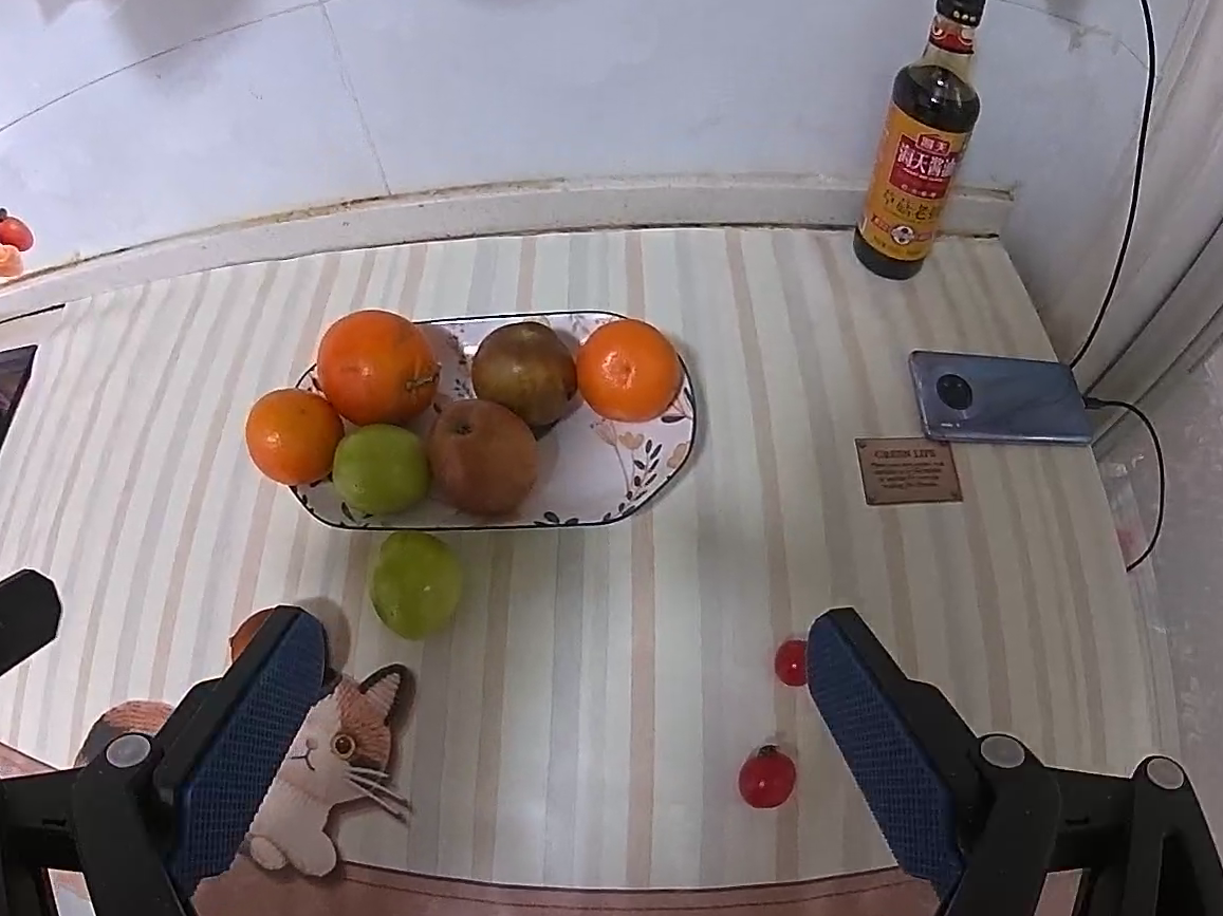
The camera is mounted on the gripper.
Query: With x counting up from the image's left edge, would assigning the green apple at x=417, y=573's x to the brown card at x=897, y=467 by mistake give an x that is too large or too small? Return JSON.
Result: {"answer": "too small"}
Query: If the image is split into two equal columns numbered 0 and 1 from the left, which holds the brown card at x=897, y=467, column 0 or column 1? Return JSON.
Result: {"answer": "column 1"}
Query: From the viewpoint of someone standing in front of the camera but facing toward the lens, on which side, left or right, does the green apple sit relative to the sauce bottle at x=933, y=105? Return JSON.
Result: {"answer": "right"}
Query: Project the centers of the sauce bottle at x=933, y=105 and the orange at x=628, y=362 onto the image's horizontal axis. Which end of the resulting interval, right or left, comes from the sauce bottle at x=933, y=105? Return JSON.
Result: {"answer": "right"}
